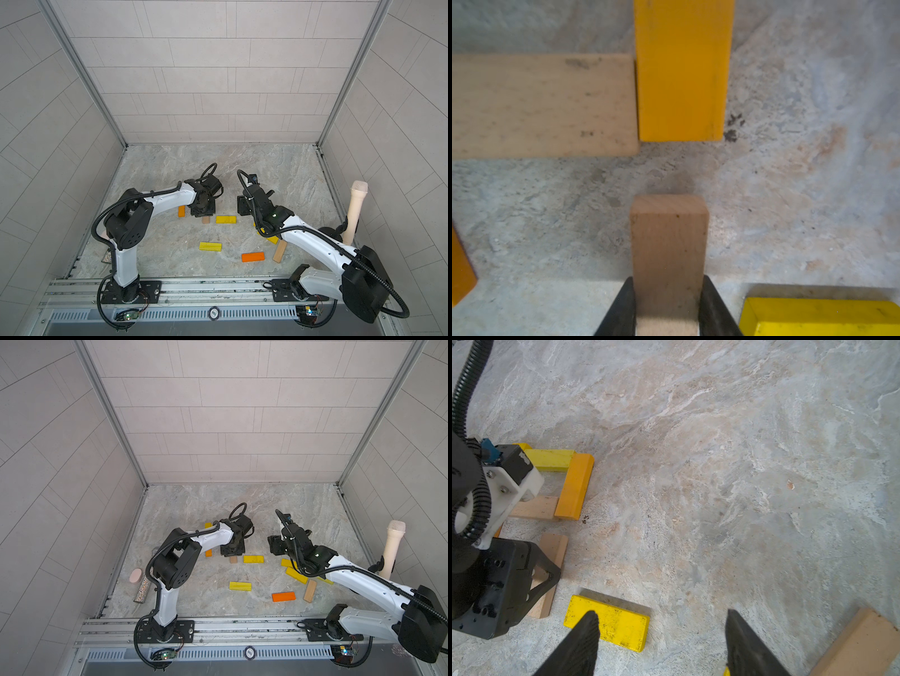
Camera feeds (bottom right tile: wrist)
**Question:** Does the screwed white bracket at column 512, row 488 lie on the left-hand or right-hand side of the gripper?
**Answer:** Left, I think.

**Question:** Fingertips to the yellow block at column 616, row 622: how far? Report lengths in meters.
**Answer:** It's 0.155 m.

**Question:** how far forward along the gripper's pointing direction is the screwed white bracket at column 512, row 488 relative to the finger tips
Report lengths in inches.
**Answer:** Close to 4.4 in.

